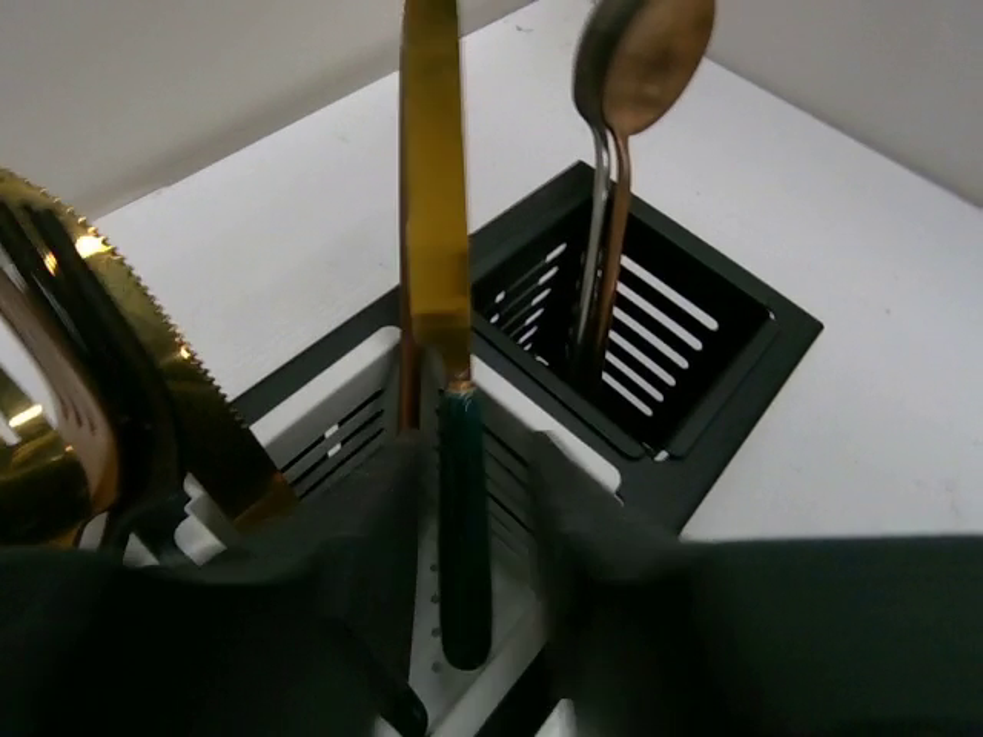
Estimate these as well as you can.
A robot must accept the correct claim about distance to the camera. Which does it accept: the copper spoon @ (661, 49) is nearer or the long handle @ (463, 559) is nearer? The long handle is nearer.
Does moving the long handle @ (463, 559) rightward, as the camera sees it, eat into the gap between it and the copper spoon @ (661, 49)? Yes.
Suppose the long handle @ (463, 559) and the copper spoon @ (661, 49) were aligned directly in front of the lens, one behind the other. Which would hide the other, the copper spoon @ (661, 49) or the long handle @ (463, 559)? The long handle.
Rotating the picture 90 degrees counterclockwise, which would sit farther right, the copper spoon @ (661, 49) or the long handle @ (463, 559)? The long handle.
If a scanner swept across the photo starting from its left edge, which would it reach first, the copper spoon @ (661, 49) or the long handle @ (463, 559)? The long handle.
